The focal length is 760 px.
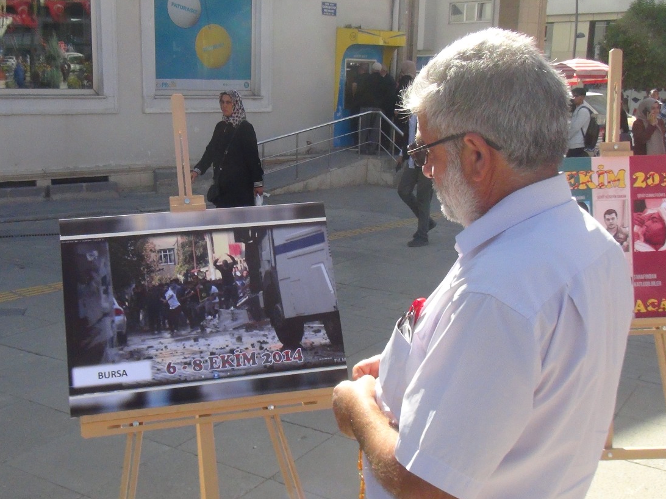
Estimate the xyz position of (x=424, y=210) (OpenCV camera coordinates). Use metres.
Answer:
(1.07, -0.46, 9.04)

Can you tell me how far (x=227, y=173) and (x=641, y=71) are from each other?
122 feet

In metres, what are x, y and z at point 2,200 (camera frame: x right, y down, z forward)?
(-4.87, -0.73, 10.96)

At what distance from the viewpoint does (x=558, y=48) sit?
47.6 meters

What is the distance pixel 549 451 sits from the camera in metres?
1.52

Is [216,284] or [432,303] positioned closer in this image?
[432,303]

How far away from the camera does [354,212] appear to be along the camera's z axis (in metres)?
11.7

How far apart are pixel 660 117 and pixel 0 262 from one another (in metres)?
9.38

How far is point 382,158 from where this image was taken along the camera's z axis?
14658 millimetres

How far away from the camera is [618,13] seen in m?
44.6

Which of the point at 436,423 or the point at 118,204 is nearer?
the point at 436,423

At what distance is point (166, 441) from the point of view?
408cm

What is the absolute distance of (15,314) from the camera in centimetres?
617

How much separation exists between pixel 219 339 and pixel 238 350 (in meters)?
0.08

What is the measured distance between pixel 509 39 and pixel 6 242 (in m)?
8.31

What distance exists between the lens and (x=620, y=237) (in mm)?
3666

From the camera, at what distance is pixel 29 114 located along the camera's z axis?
36.7 ft

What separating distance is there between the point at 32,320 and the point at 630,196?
4.58 m

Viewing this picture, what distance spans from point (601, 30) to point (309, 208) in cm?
4794

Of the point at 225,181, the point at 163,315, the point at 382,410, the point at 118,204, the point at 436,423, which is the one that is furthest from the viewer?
the point at 118,204

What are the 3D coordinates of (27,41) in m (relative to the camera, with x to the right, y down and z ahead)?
(-4.66, -3.18, 11.34)

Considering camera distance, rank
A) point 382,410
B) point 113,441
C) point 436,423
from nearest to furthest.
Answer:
point 436,423
point 382,410
point 113,441

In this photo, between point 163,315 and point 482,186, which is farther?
point 163,315
